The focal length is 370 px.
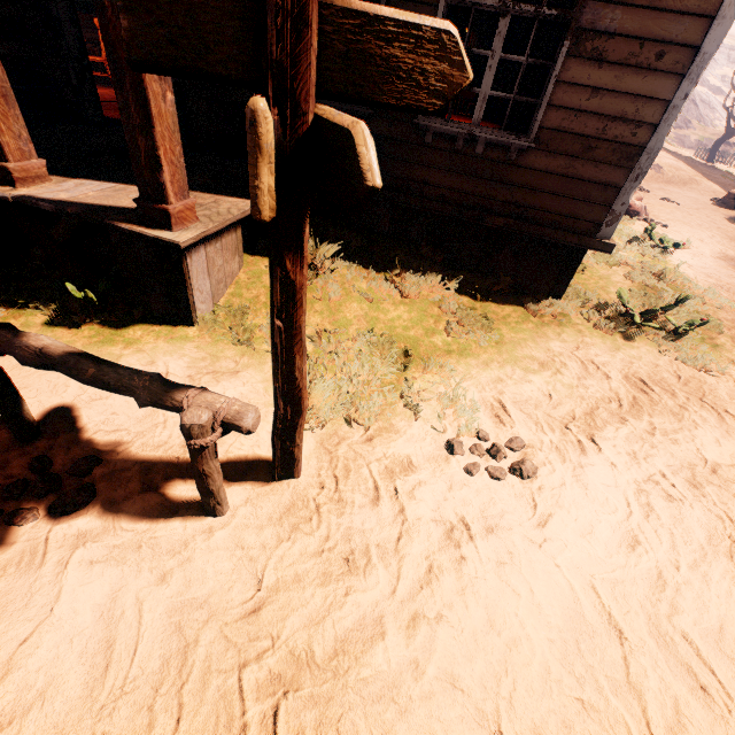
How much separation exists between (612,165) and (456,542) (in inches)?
181

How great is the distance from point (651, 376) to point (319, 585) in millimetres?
4420

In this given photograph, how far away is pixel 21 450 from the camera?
2.52 metres

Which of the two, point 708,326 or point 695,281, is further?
point 695,281

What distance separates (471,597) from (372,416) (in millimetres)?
1501

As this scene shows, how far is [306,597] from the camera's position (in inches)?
81.7

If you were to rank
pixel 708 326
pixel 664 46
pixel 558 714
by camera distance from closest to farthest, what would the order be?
pixel 558 714
pixel 664 46
pixel 708 326

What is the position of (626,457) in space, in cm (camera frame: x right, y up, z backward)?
(231, -80, -328)

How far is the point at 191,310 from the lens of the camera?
12.1 feet

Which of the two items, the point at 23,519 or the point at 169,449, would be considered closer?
the point at 23,519

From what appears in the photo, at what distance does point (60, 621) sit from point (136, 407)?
1484mm

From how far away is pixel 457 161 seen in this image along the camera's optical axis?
4727 millimetres

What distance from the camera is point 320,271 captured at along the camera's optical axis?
4.45 m

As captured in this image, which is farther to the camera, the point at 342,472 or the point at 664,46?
the point at 664,46

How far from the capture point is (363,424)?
310 cm

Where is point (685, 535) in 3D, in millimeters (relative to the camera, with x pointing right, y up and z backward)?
(2374, -1258, -2748)

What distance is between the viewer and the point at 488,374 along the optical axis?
12.8 feet

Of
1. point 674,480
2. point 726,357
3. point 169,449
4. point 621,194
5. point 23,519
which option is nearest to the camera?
point 23,519

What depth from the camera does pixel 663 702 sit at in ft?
6.42

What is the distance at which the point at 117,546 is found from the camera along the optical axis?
7.06ft

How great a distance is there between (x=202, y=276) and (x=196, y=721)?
331cm

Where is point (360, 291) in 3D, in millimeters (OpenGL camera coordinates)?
(-89, 911, -4383)

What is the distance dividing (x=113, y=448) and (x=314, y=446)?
142cm
